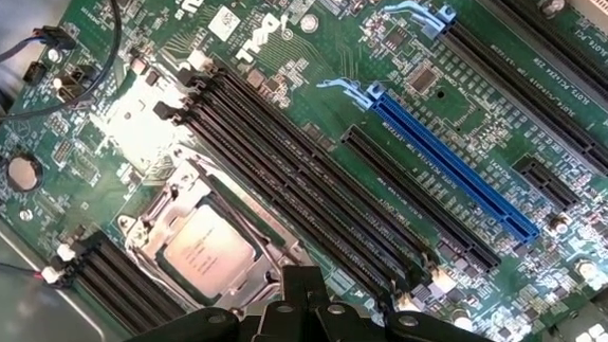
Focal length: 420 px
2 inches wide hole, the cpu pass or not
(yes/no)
Yes
